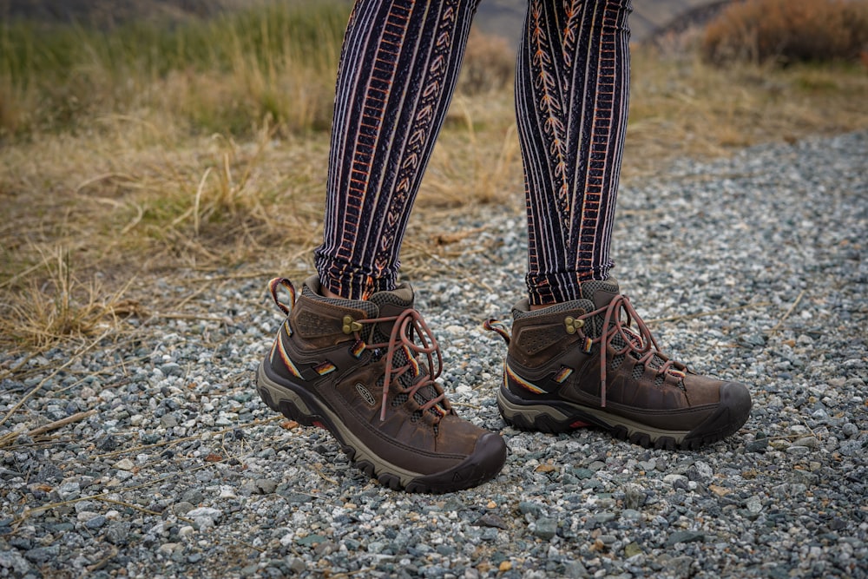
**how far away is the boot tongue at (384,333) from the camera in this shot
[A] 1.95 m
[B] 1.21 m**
[B] 1.21 m

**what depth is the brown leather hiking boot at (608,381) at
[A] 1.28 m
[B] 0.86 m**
[A] 1.28 m

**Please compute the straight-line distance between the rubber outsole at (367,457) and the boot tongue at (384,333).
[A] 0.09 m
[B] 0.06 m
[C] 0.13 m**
[C] 0.13 m

